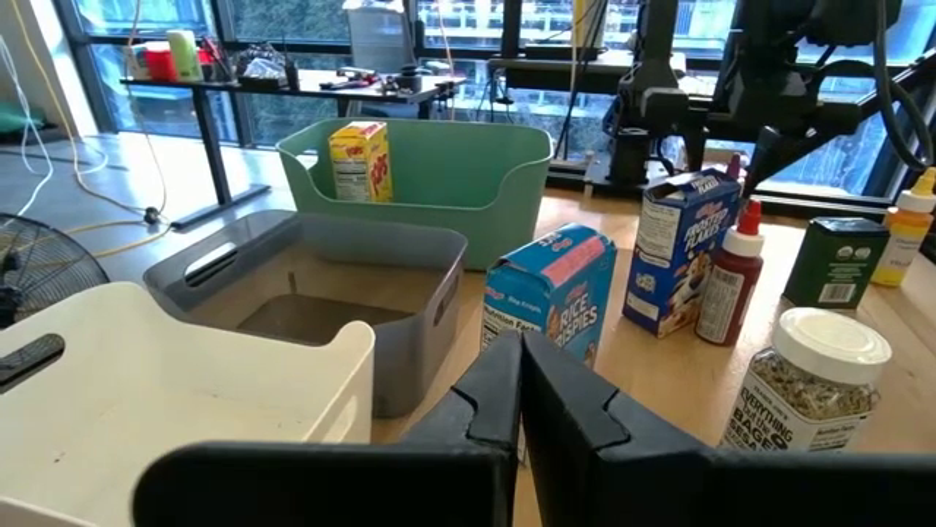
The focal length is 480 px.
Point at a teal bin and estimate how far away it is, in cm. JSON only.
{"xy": [470, 167], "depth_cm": 59.3}
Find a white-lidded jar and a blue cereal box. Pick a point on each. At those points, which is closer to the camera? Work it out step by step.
White-lidded jar: at (808, 395), depth ≈ 21.7 cm
Blue cereal box: at (691, 204), depth ≈ 34.7 cm
Depths: 21.7 < 34.7
Closer to the camera: white-lidded jar
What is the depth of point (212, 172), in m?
2.75
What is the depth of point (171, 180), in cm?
317.6
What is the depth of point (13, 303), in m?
1.30
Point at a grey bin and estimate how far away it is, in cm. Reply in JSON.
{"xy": [294, 273], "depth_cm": 44.1}
